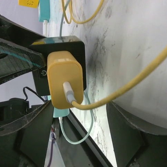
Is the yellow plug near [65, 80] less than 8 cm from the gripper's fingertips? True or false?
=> true
